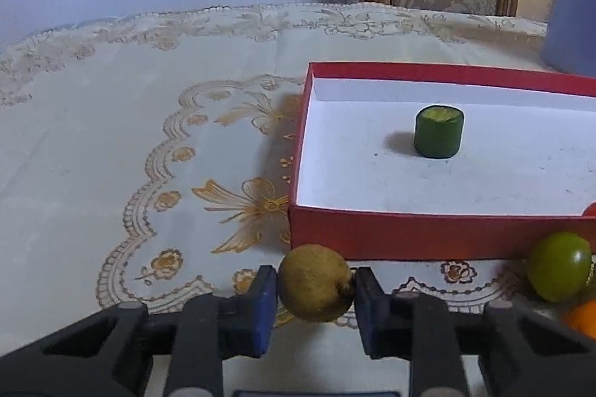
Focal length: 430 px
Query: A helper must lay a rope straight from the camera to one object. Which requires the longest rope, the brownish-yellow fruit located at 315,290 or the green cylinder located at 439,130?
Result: The green cylinder.
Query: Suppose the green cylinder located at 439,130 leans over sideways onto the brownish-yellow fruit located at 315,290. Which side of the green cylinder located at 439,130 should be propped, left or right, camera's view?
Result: Left.
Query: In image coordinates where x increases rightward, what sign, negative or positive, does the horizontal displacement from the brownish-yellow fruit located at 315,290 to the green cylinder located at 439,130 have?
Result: Positive.
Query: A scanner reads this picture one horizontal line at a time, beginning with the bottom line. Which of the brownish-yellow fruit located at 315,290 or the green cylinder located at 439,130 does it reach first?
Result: The brownish-yellow fruit.
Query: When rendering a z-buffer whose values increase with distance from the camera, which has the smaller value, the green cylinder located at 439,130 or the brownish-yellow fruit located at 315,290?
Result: The brownish-yellow fruit.
